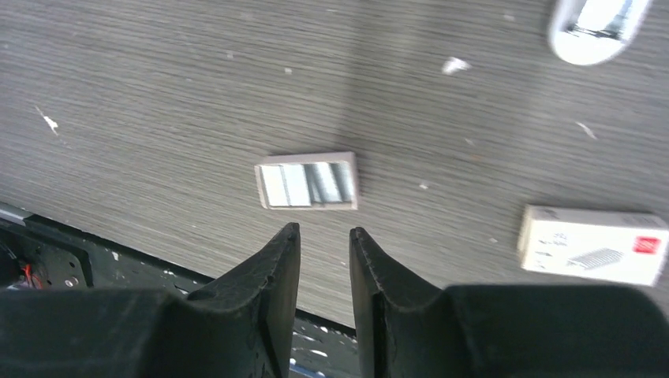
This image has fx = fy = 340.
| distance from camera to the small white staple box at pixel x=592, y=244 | 15.6 centimeters |
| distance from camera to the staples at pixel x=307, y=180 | 19.3 centimeters |
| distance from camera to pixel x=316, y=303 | 25.2 centimeters |
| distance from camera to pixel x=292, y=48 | 17.2 centimeters |
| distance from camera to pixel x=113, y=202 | 26.8 centimeters |
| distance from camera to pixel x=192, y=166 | 22.7 centimeters |
